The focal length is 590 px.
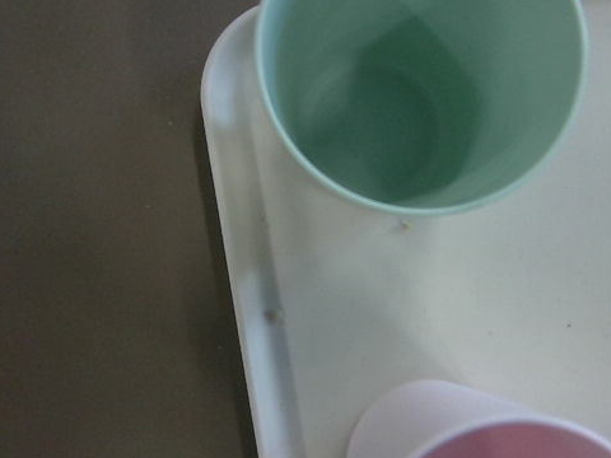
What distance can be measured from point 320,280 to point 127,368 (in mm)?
73

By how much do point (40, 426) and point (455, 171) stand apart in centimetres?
16.6

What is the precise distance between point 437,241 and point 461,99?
52mm

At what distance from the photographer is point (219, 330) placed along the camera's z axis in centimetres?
21.3

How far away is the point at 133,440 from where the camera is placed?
0.688 feet

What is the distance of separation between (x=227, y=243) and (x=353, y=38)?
83 mm

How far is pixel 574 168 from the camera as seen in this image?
0.220 m

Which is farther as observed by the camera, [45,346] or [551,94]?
[45,346]

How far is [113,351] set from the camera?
211 millimetres

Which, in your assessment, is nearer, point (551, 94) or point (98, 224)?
point (551, 94)

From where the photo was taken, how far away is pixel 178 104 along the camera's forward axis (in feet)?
0.712

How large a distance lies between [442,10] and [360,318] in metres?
0.108

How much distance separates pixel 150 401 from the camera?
0.211 m

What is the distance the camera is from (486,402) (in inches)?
7.65

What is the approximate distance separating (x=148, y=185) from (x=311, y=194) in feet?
0.191

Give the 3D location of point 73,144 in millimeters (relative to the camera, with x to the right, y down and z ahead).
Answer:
(-82, -30, 215)

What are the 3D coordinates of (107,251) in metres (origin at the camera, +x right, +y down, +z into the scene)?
(-0.070, 0.008, 0.213)

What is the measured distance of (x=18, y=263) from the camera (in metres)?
0.212

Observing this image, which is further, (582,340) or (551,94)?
(582,340)

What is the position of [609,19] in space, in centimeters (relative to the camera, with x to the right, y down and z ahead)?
(11.8, -8.2, 22.3)

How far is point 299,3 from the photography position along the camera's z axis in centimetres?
15.4
